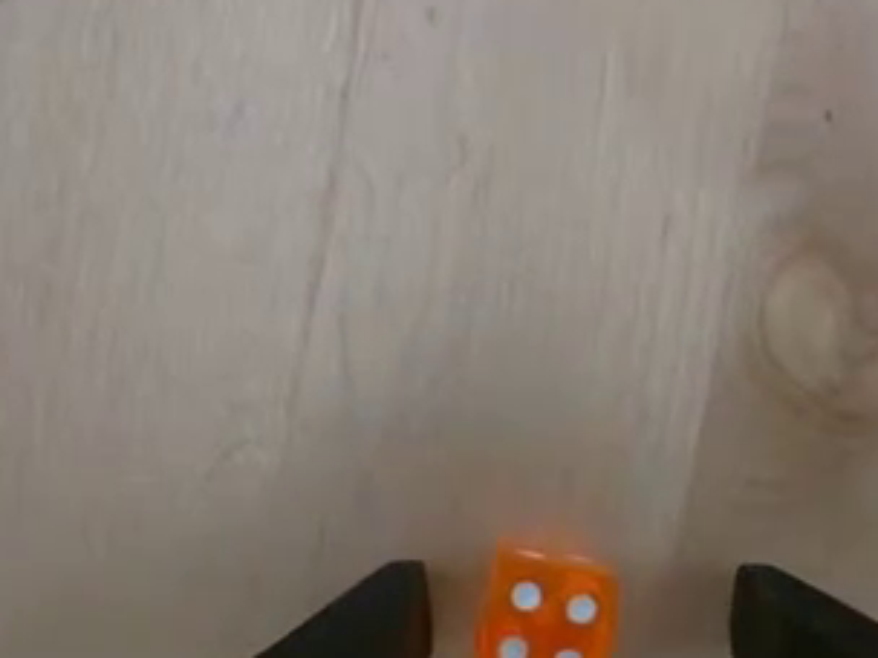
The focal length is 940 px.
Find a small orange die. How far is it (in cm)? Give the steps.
Location: (547, 619)
Opposite edges: (482, 610), (612, 636)
Size in the image = sqrt((612 - 482)**2 + (636 - 610)**2) = 133 px
Real size ~ 1.6 cm
Depth = focal length * real size / size in the image = 940 * 1.6 / 133 = 11.3 cm
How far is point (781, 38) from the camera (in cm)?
11.5
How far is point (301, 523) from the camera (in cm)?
11.3
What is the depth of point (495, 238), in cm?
11.3
